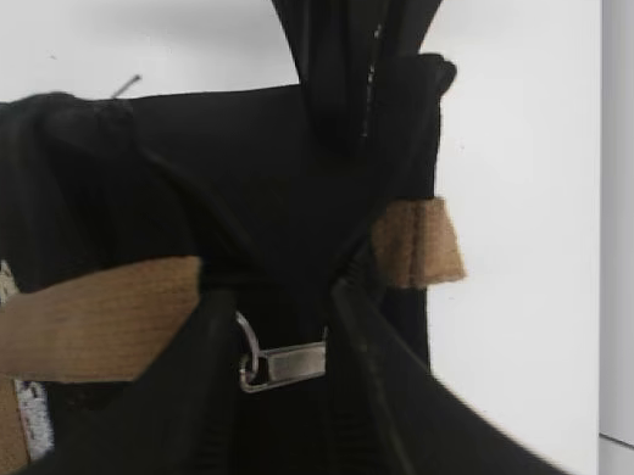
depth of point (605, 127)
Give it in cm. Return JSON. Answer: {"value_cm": 51.1}
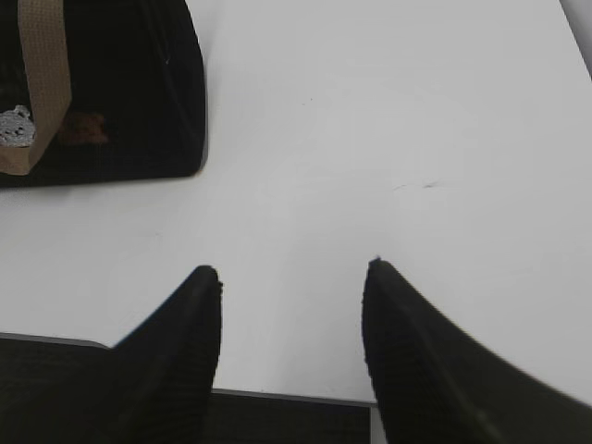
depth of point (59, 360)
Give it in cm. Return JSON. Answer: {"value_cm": 31.7}
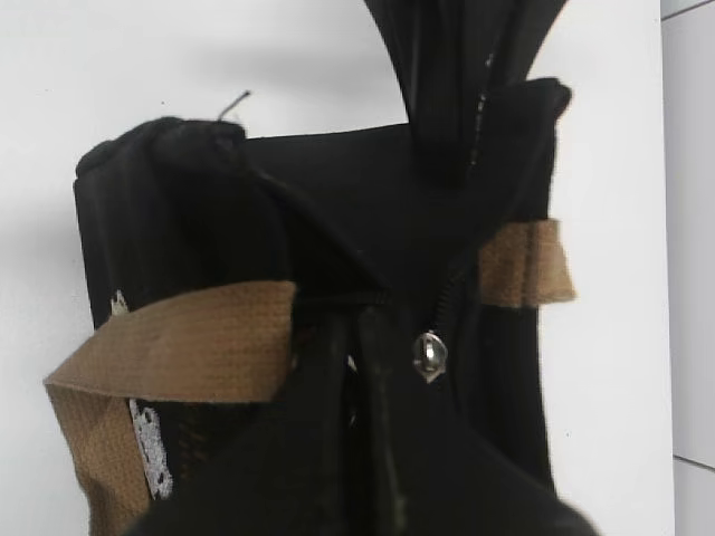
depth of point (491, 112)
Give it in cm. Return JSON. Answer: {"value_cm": 17.2}
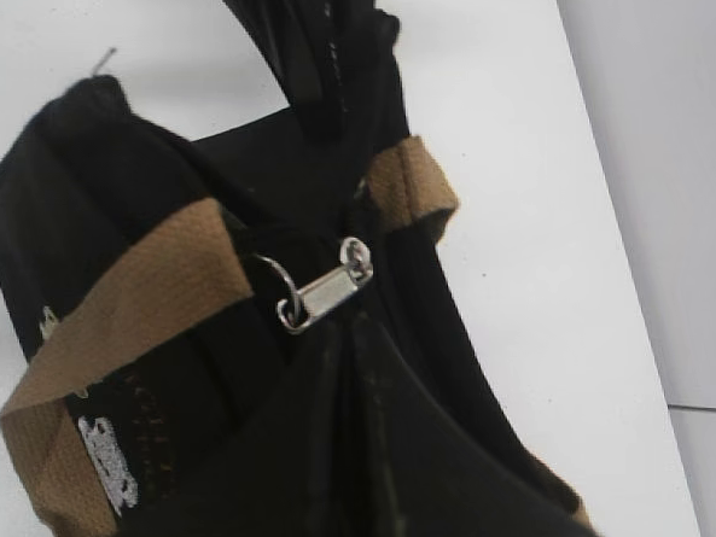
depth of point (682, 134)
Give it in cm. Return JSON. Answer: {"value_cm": 47.2}
